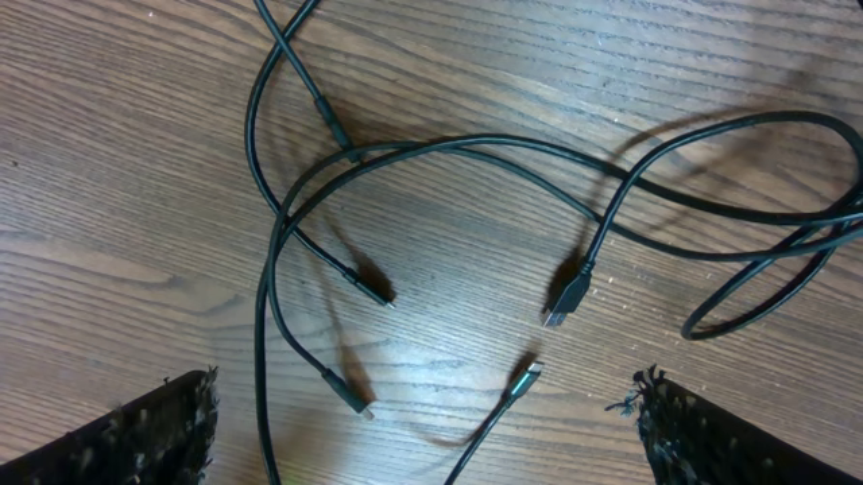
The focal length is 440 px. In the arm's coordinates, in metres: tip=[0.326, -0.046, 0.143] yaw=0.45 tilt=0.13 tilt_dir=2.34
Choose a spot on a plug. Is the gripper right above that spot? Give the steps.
Plug: at (564, 302)
Where the gripper would land: (443, 213)
Gap right in the picture ≈ 0.068 m
Gap up in the picture ≈ -0.047 m
Picture right, in the arm's axes = (cos(yaw), sin(yaw)) = (cos(0.45), sin(0.45)) = (0.900, 0.435)
Picture up, in the arm's axes = (-sin(yaw), cos(yaw)) = (-0.435, 0.900)
Move = gap right × picture right + gap up × picture up = 0.068 × (0.900, 0.435) + (-0.047) × (-0.435, 0.900) = (0.082, -0.013) m
Goal = tip + move = (0.326, -0.046) + (0.082, -0.013) = (0.408, -0.059) m
Length of the move = √(0.082² + (-0.013)²) = 0.083 m
Lined up (within 0.02 m)? 0.083 ≥ 0.02, so no
